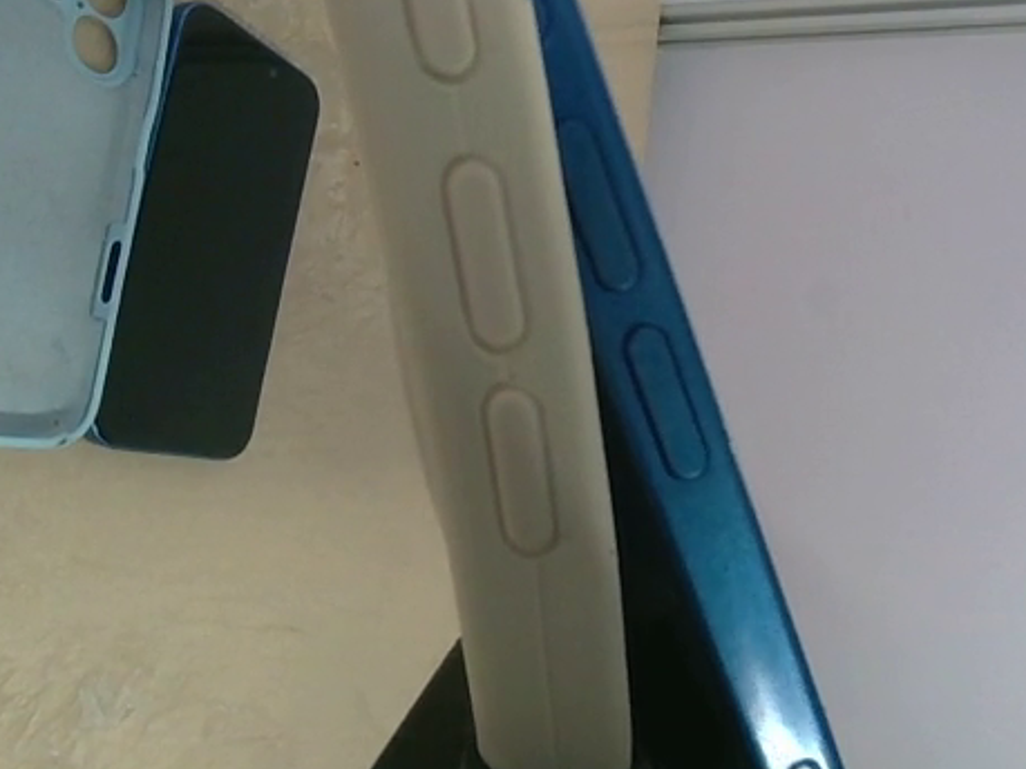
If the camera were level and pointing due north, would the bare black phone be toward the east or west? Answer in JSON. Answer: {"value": "west"}
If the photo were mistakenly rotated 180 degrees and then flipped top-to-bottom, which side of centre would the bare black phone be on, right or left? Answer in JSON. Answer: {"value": "right"}
